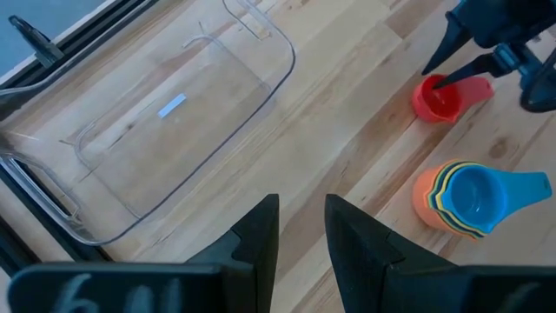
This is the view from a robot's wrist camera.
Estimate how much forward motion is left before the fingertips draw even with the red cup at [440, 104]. Roughly 283 millimetres.
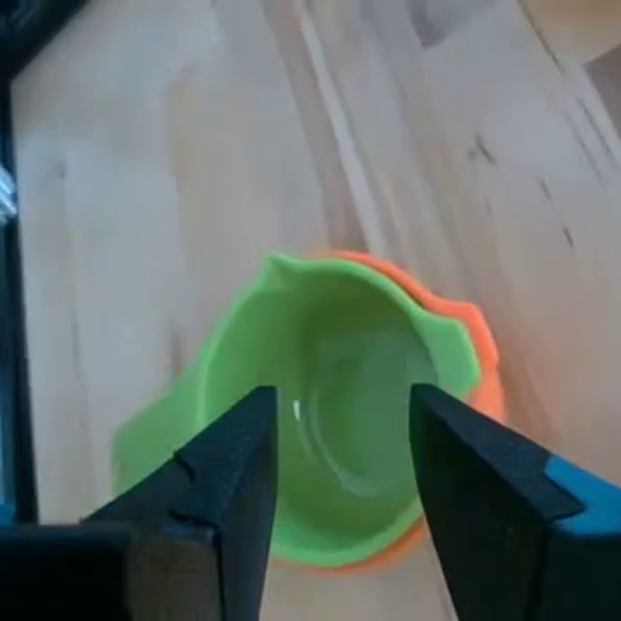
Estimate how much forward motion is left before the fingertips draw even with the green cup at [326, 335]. Roughly 78 millimetres.
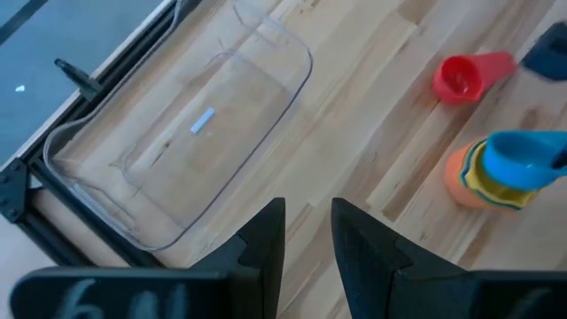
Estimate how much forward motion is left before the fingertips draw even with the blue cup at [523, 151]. Roughly 177 millimetres.
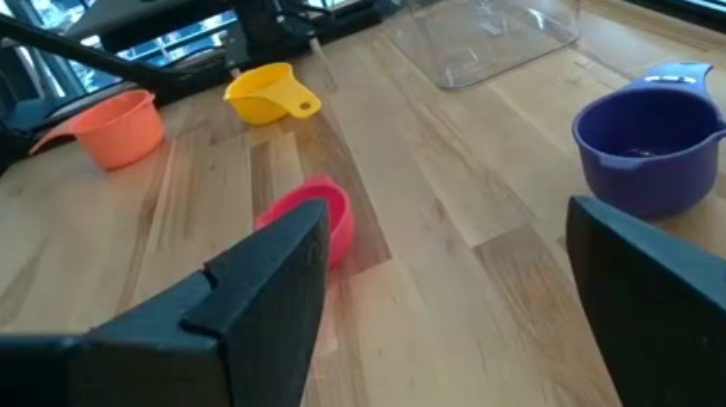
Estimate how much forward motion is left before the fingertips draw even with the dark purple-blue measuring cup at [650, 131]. Roughly 217 millimetres.
